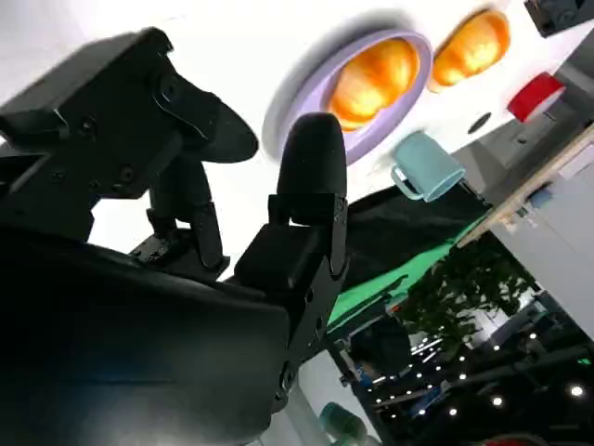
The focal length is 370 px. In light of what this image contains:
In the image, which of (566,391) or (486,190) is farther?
(566,391)

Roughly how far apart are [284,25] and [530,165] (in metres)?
1.930

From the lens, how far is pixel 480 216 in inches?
44.98

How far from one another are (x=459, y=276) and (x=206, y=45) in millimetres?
4020

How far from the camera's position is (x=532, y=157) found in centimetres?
177.8

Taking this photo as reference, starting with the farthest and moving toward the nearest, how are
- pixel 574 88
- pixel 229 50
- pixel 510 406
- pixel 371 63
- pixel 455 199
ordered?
pixel 510 406 > pixel 574 88 > pixel 455 199 > pixel 371 63 > pixel 229 50

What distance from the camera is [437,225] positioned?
1.092m

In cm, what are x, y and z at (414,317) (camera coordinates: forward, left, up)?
(382.3, -123.0, -95.5)

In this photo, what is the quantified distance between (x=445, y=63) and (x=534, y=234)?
200.1 centimetres

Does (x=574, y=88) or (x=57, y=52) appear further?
(x=574, y=88)

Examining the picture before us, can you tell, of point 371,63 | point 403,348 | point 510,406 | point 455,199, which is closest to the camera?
point 371,63

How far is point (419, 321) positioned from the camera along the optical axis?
3793mm

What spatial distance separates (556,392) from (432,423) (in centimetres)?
151.6

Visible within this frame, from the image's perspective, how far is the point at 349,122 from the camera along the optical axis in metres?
0.369

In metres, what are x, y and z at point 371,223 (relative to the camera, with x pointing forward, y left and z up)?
(1.052, -0.214, 0.010)

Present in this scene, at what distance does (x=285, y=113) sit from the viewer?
0.351 metres

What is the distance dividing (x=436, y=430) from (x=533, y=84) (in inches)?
202.42

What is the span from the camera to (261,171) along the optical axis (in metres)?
0.410

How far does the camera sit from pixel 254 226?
1.688 feet

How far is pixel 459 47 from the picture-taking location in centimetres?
40.5

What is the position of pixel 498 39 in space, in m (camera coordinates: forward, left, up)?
(0.401, -0.225, 0.209)

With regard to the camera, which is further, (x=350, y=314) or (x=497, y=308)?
(x=497, y=308)

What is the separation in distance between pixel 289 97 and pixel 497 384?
5.241m
